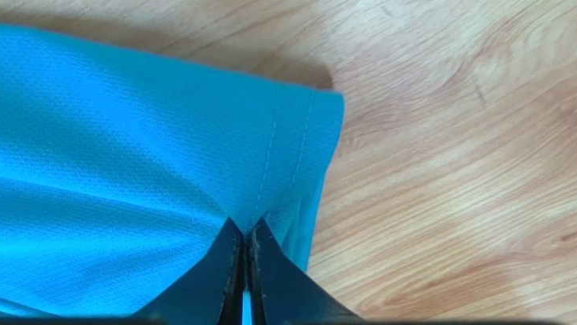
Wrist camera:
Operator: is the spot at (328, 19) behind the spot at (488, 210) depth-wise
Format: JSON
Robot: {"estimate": false}
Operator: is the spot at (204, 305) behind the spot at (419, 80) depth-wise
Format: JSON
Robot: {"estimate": false}
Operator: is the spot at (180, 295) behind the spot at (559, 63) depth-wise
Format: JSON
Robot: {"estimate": false}
